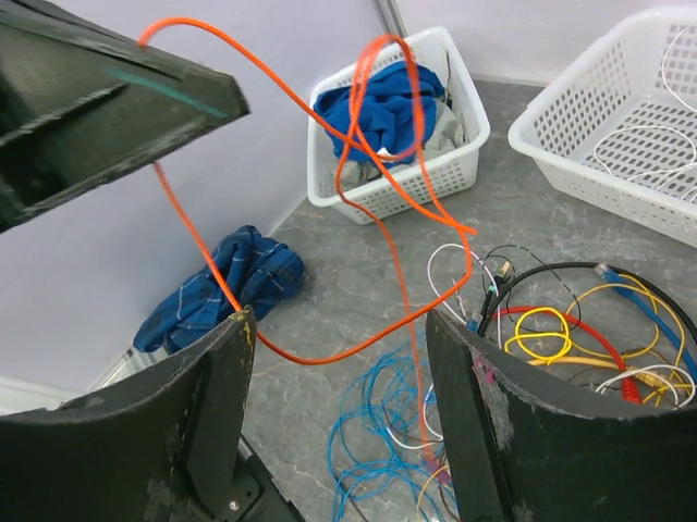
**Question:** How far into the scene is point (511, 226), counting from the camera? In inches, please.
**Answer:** approx. 22.2 in

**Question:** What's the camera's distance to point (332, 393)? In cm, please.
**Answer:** approx. 54.2 cm

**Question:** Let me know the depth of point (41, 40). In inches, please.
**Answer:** approx. 5.1 in

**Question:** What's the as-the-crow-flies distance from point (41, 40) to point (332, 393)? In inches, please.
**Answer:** approx. 18.9 in

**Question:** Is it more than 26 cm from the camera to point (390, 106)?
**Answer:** yep

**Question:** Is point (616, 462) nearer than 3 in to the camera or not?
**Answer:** yep

